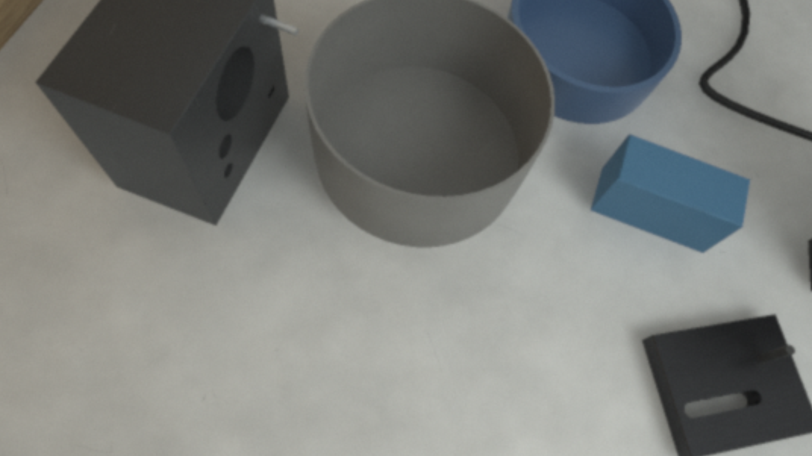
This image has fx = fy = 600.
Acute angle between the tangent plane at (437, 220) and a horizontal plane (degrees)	89
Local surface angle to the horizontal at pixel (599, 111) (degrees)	87
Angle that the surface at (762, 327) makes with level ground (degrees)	0
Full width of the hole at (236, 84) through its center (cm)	4.2
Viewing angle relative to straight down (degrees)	24
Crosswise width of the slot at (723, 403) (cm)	0.9
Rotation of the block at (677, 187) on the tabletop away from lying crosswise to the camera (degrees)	21
